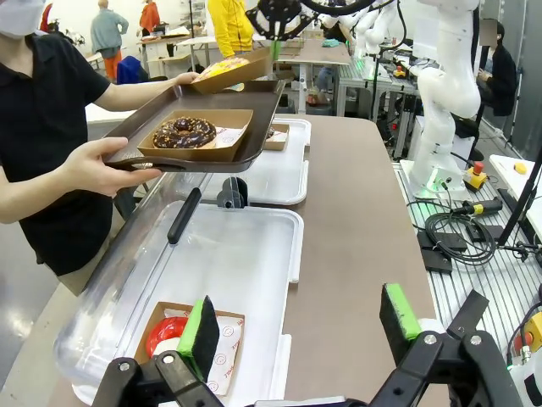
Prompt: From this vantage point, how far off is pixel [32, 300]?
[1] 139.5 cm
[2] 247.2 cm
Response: 1

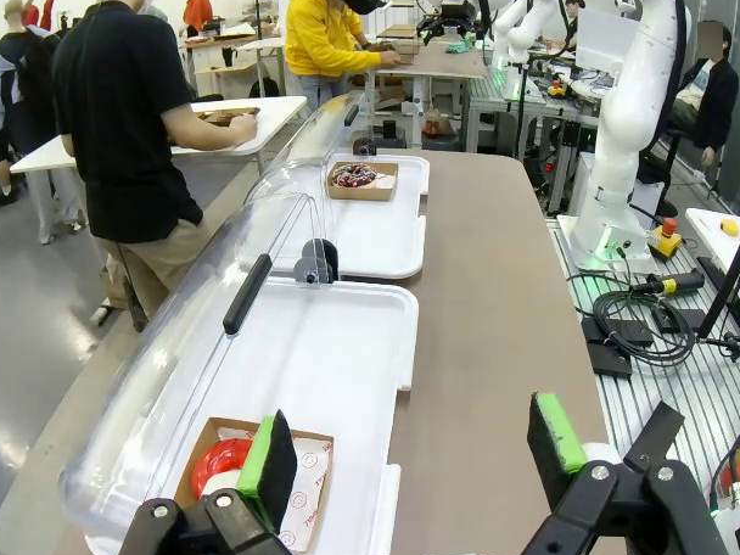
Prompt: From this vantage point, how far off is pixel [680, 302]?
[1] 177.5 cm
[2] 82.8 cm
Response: 2

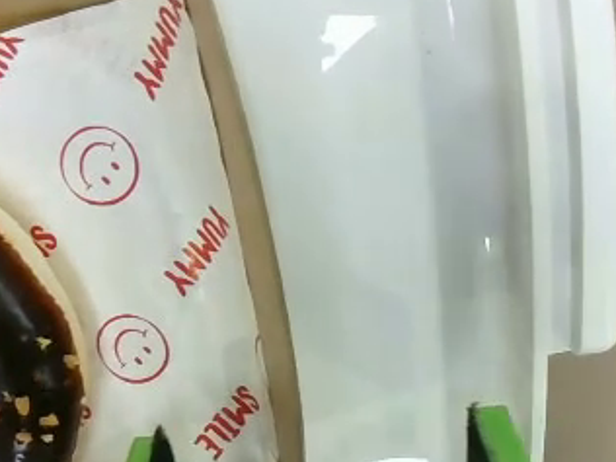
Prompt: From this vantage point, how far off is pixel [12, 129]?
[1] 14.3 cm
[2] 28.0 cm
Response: 1

